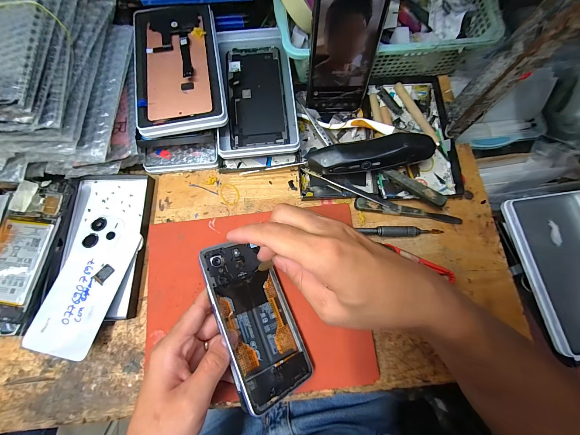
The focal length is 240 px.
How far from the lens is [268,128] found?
0.313 metres

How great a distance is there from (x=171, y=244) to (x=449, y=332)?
0.973 ft

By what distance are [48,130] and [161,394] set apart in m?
0.261

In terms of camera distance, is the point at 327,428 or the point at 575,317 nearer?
the point at 575,317

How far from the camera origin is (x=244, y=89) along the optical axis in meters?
0.322

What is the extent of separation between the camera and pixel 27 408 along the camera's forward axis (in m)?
0.264

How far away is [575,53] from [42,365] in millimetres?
1004

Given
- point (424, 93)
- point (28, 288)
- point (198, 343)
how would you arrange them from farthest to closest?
1. point (424, 93)
2. point (28, 288)
3. point (198, 343)

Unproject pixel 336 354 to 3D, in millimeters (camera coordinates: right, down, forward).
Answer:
(51, 153, 272)

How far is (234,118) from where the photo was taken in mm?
318

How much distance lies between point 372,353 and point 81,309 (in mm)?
327

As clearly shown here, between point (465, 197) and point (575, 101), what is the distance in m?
0.335

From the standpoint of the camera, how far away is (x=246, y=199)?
325mm

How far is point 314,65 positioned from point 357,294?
263mm

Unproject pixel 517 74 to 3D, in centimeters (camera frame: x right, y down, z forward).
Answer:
(22.3, -14.0, 24.0)

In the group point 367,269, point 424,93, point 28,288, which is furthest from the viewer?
point 424,93

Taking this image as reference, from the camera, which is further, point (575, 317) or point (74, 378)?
point (575, 317)

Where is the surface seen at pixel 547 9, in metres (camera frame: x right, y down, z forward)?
(0.207, -0.167, 0.197)

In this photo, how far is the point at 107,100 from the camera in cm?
28.2

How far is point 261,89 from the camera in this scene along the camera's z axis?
0.324m

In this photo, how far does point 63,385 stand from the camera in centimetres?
27.0

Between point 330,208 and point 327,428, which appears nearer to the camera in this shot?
point 330,208

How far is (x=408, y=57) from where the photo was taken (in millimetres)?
312
